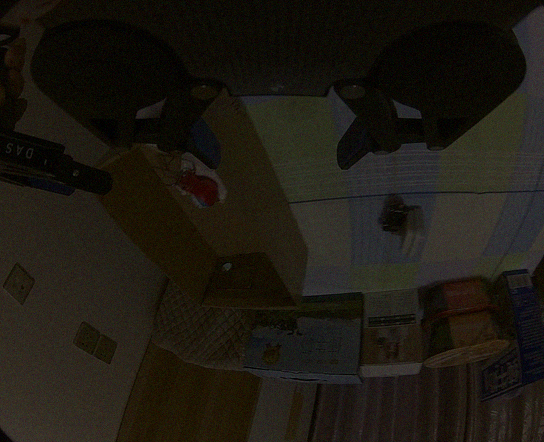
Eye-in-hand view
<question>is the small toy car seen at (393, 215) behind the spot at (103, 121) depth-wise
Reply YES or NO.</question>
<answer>YES</answer>
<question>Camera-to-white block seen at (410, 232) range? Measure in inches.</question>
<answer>About 13.3 inches</answer>
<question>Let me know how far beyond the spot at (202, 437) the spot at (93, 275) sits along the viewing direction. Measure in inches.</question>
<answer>About 5.3 inches</answer>
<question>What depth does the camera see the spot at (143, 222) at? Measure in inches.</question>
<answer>About 15.1 inches</answer>
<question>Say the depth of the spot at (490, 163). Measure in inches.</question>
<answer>About 10.7 inches</answer>
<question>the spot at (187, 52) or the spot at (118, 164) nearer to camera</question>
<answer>The spot at (187, 52)</answer>
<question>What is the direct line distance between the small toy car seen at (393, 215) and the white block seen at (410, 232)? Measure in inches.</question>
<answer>About 1.6 inches</answer>
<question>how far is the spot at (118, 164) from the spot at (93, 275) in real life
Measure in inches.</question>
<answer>About 22.0 inches</answer>
